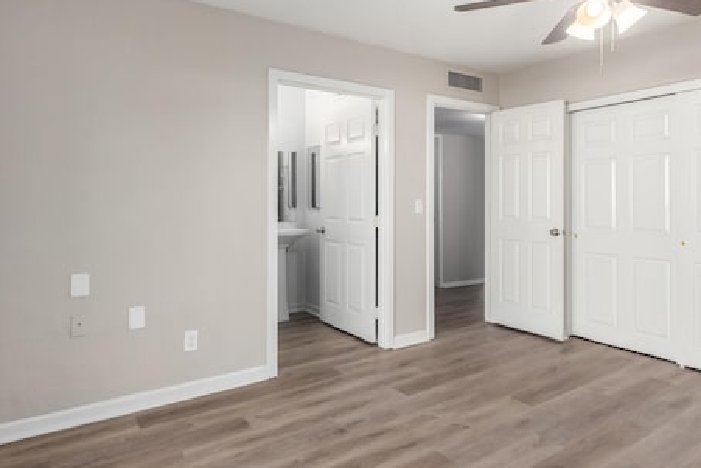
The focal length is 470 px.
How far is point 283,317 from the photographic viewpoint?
497 cm

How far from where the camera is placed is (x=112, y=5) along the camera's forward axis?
2.83 m

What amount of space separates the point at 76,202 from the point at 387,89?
7.79 feet

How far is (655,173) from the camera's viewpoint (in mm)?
3456

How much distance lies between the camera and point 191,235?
10.3 ft

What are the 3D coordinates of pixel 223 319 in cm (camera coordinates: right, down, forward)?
(-83, 56, 329)

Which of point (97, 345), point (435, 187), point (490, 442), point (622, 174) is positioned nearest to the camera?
point (490, 442)

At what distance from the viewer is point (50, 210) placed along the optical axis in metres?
2.74

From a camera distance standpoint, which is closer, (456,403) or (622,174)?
(456,403)

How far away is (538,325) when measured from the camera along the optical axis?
166 inches

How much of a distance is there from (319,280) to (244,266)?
1.80 meters

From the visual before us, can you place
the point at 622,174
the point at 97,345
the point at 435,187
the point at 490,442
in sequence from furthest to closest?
the point at 435,187 > the point at 622,174 > the point at 97,345 > the point at 490,442

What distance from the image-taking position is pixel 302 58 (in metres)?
3.47

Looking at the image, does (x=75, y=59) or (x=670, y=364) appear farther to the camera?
(x=670, y=364)

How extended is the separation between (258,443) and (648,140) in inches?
137

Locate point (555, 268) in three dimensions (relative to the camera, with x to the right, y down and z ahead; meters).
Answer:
(1.82, 0.30, 4.05)

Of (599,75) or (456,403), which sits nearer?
(456,403)

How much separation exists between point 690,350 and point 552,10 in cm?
264

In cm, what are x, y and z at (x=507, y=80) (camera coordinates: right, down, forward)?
(158, -155, 451)

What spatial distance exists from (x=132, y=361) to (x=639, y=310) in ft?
12.0

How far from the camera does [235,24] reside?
320 centimetres

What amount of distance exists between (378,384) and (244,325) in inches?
39.2

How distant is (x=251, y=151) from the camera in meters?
3.31
